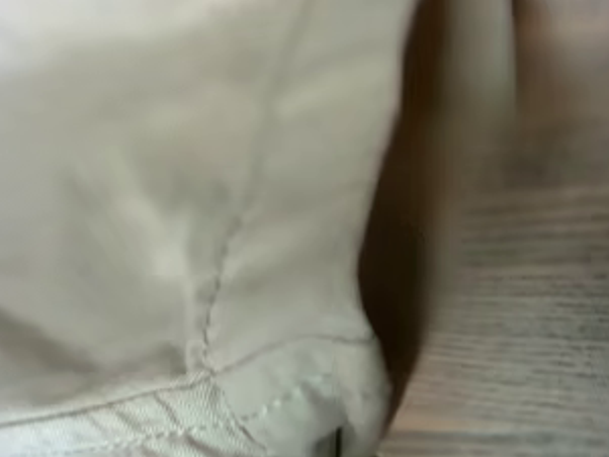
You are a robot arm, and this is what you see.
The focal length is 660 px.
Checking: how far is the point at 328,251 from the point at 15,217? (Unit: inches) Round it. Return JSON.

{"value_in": 5}

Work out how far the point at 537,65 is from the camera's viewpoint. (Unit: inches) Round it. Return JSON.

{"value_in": 6}

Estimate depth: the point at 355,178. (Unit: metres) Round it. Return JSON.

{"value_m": 0.19}

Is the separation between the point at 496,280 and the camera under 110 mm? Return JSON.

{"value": false}

